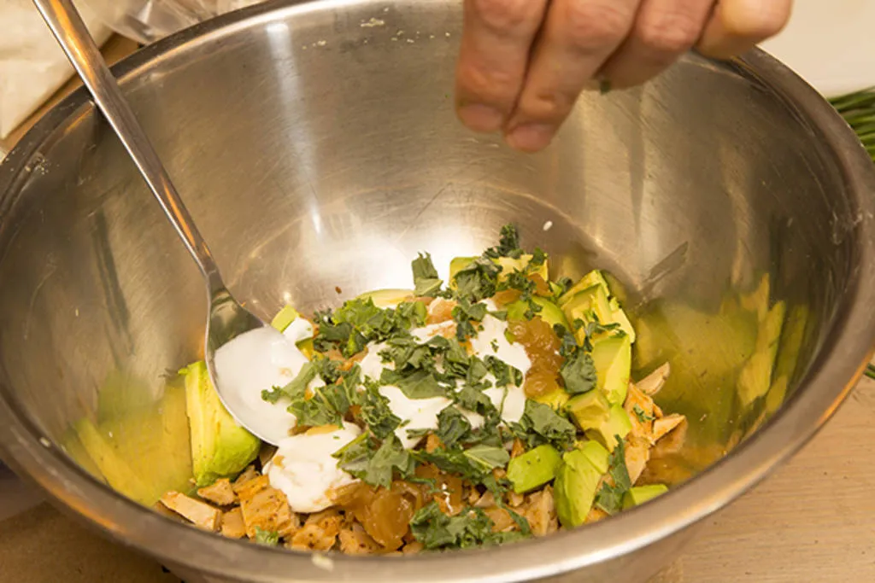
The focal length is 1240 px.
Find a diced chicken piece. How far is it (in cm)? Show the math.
Pixel: (265, 509)
Endpoints: (243, 484), (290, 534)
Apparent size = √((290 - 243)² + (534 - 484)²) = 69 px
Physical size ≈ 1.9 cm
Distance from the camera = focal length · physical size / apparent size = 1240 · 1.9 / 69 = 34.1 cm
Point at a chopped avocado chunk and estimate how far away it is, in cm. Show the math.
Pixel: (214, 431)
Endpoints: (191, 364), (229, 476)
Apparent size = √((229 - 191)² + (476 - 364)²) = 118 px
Physical size ≈ 3.5 cm
Distance from the camera = focal length · physical size / apparent size = 1240 · 3.5 / 118 = 36.8 cm
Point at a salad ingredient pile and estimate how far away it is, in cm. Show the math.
Pixel: (430, 413)
Endpoints: (162, 497), (666, 374)
Apparent size = √((666 - 162)² + (497 - 374)²) = 519 px
Physical size ≈ 15.2 cm
Distance from the camera = focal length · physical size / apparent size = 1240 · 15.2 / 519 = 36.3 cm
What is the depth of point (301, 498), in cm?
34.9
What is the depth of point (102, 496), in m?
0.269
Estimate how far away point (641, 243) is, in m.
0.394
